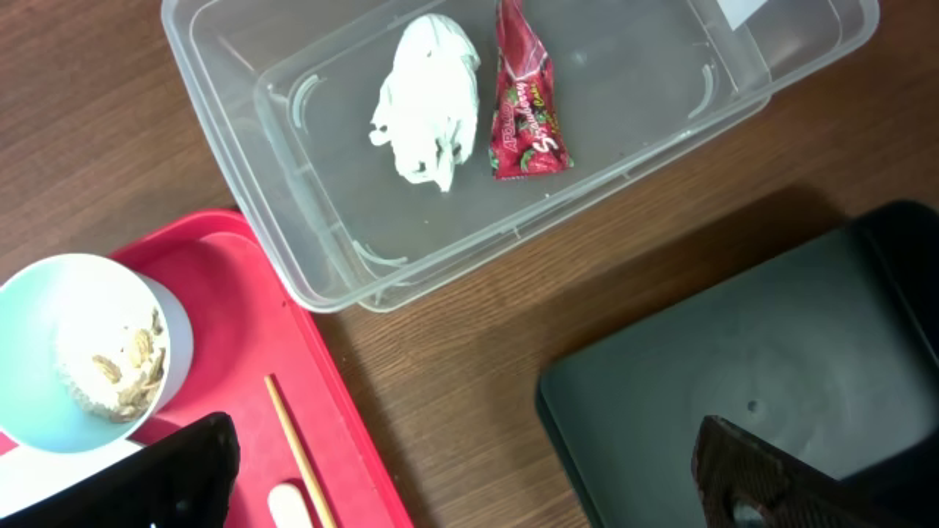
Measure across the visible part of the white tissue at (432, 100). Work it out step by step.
Actual size ~ 6.2 cm
Edge pixels: (383, 86), (476, 113)
Size in the image = sqrt((476 - 383)**2 + (113 - 86)**2) = 97 px
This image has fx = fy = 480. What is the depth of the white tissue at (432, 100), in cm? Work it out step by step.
Distance = focal length * actual size / size in the image = 480 * 6.2 / 97 = 30.7 cm
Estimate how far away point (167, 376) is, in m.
0.28
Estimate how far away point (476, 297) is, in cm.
32.5
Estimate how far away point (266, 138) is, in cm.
31.8
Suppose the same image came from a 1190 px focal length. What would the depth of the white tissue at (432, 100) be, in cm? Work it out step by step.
Distance = focal length * actual size / size in the image = 1190 * 6.2 / 97 = 76.1 cm
